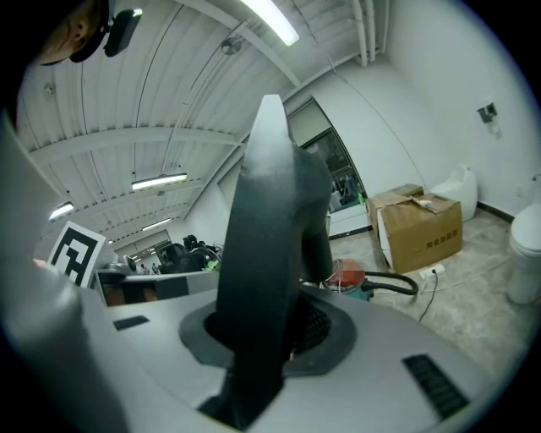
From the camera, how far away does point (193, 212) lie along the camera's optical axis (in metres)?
4.986

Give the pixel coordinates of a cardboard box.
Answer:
(418, 224)

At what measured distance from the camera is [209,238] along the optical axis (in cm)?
479.3

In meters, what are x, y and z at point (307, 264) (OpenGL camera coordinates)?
(0.034, -0.044, -0.116)

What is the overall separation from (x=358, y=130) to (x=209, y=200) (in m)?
4.418

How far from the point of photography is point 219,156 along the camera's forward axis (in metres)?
3.010

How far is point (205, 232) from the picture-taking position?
4.848m

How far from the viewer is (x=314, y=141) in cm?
215.0

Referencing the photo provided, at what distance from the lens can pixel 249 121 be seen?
2226 mm

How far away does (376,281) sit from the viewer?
0.930 metres

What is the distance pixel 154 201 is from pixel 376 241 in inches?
214.30

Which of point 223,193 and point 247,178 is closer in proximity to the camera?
point 247,178

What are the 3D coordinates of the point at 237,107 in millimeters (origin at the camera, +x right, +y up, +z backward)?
(-597, 1974, -1812)

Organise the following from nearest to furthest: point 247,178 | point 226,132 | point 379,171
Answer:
point 247,178, point 379,171, point 226,132

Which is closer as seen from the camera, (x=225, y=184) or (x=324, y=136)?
(x=324, y=136)

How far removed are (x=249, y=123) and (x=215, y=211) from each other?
2.869 m

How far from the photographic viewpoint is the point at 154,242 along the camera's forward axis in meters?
4.444

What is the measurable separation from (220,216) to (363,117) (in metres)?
4.298
